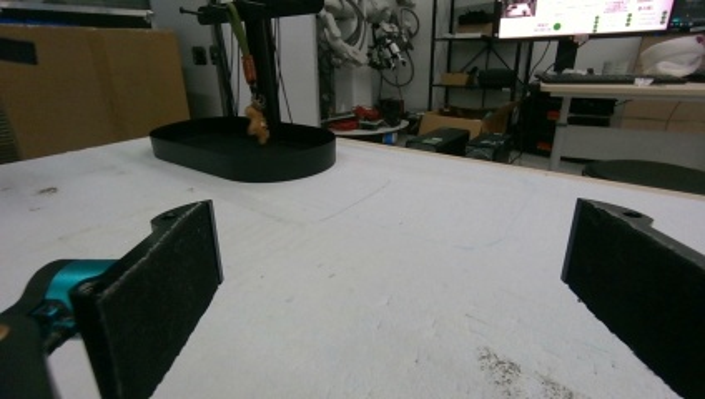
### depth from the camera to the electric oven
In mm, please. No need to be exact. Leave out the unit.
no electric oven in this image

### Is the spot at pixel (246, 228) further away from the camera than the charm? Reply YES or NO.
NO

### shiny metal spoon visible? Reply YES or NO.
NO

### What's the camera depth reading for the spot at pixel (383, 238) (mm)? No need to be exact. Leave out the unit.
273

